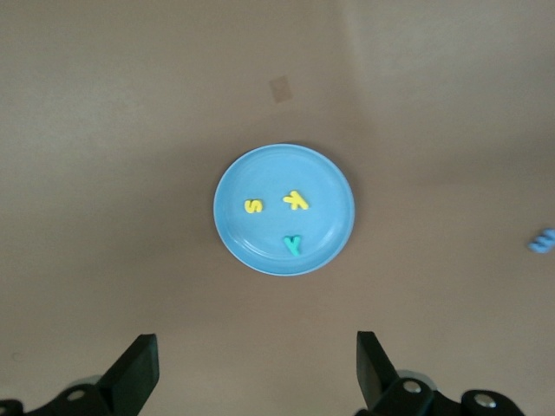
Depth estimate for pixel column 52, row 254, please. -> The scene depth at pixel column 52, row 254 is 21.4 in.
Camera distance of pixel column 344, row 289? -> Pixel column 344, row 289 sits 21.1 in from the camera.
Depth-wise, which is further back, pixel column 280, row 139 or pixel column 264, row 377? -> Between pixel column 280, row 139 and pixel column 264, row 377, the object deeper in the scene is pixel column 264, row 377.
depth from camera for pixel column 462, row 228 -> In this image, the depth of pixel column 462, row 228 is roughly 19.4 in.
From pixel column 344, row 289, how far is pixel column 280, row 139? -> Pixel column 344, row 289 and pixel column 280, row 139 sit about 10.2 in from each other.
